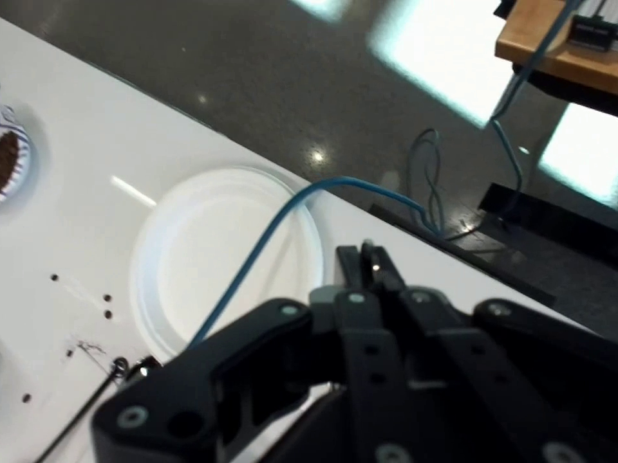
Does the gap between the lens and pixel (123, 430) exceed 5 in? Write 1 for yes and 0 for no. 0
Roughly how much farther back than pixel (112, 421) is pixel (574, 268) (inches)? About 45.1 in.
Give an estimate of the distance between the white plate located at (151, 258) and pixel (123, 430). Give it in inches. About 18.0 in.
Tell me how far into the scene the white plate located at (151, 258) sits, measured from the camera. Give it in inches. About 20.3 in.
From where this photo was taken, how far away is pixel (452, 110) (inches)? About 54.2 in.
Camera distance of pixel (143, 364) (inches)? About 19.6 in.
